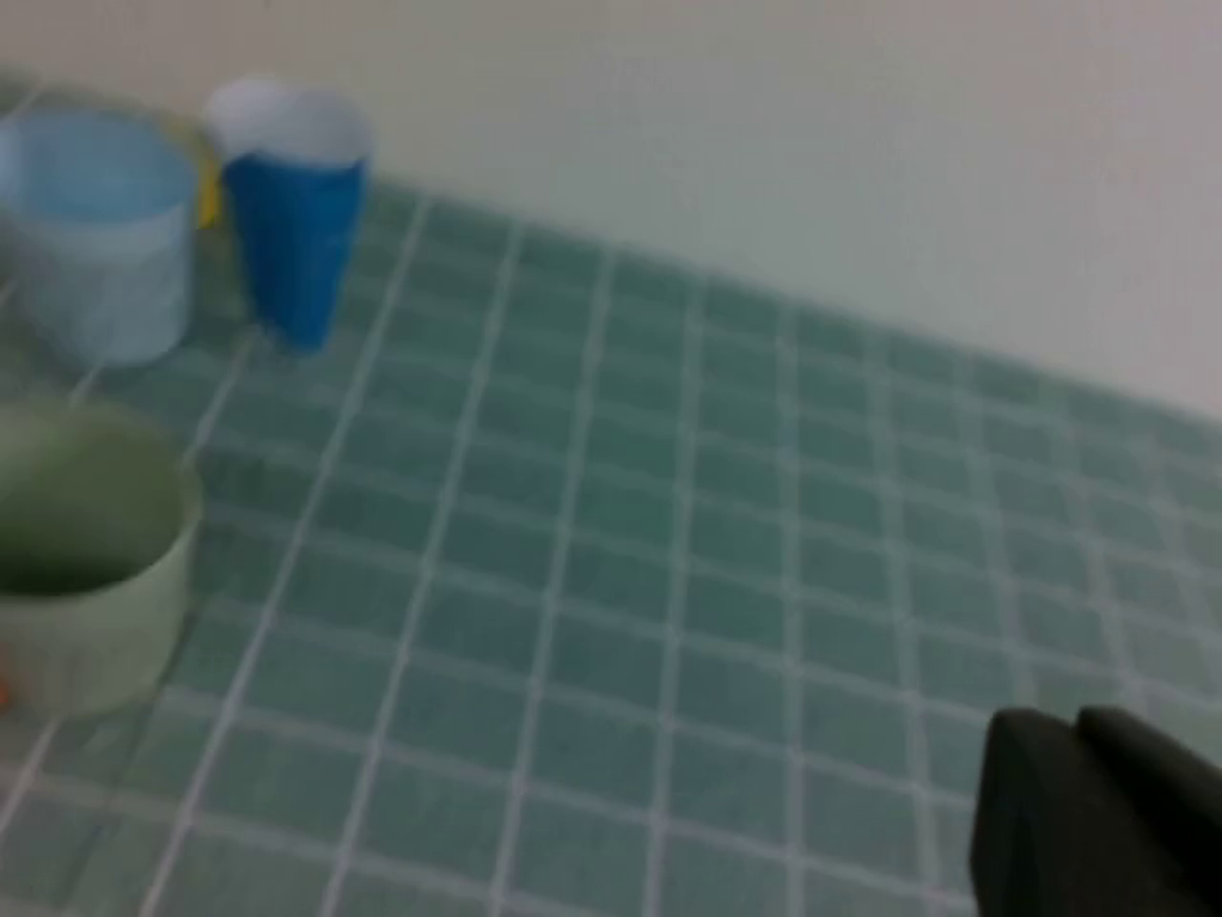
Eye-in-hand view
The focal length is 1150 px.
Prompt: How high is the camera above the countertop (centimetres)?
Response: 35

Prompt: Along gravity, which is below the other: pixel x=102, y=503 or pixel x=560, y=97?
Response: pixel x=102, y=503

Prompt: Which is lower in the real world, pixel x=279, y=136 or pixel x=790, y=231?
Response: pixel x=790, y=231

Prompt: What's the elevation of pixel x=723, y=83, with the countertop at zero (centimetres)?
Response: 11

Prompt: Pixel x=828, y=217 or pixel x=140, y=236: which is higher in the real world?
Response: pixel x=140, y=236

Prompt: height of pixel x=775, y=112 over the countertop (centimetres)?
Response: 10

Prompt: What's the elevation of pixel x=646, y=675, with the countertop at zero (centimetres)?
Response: 0

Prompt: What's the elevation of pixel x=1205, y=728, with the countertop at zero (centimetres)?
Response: 0

